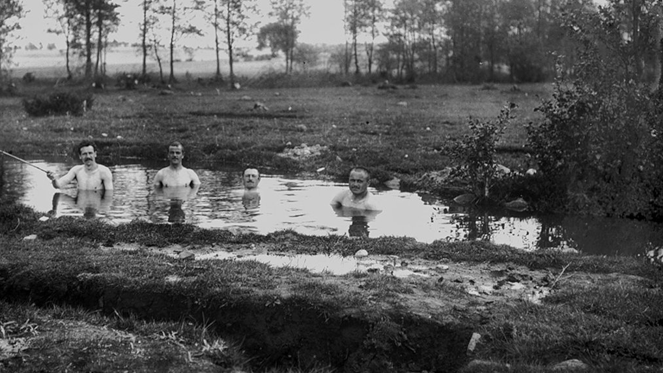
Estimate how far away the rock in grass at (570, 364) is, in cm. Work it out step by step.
Edge pixels: (552, 366), (587, 366)
Physical size ~ 23.1 cm
Size in pixels = 587 - 552 = 35 px
Focal length ~ 730 px
Depth = focal length * physical size / size in pixels = 730 * 23.1 / 35 = 481.8 cm
